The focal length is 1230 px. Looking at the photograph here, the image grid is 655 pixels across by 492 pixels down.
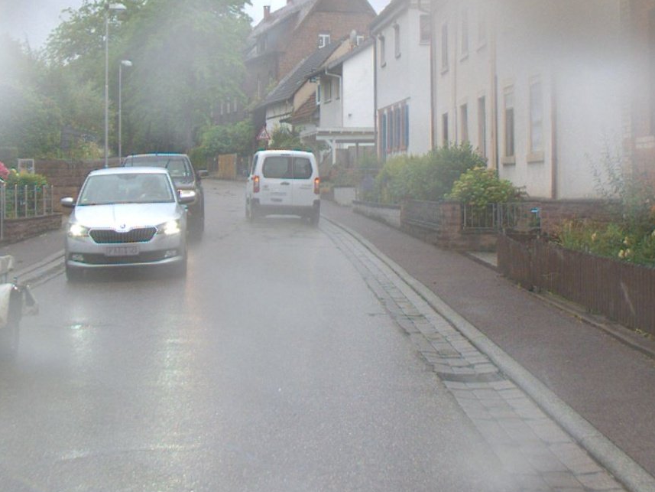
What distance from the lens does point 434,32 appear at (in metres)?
37.2

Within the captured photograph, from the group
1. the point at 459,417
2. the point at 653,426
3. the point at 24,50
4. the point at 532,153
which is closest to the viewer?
the point at 653,426

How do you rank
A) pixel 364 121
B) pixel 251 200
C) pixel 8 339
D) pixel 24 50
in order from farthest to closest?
1. pixel 364 121
2. pixel 24 50
3. pixel 251 200
4. pixel 8 339

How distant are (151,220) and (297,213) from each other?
593 inches

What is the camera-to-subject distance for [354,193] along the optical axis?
41937mm

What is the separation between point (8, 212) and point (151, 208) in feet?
23.4

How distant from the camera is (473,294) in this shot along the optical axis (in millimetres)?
14344

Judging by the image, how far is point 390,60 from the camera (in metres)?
48.2

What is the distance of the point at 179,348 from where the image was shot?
10.3 metres

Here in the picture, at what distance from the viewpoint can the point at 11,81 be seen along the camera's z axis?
34936 mm

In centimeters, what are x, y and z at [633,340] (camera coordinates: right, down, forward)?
(251, 73, 1021)

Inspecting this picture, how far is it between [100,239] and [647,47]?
25.1 ft

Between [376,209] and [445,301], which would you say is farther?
[376,209]

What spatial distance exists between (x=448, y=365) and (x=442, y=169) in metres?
16.1

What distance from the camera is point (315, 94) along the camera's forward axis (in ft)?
245

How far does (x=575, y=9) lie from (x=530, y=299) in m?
8.51

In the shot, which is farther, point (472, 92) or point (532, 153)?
point (472, 92)

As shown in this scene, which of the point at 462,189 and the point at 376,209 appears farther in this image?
the point at 376,209

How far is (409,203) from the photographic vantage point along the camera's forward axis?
27.0 meters

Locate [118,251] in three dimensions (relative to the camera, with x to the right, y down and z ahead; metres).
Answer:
(-2.79, 0.07, 16.47)

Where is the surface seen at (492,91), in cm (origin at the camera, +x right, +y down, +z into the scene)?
(372, -331, 2767)

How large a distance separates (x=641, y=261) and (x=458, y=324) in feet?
6.03

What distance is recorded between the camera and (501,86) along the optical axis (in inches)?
1054
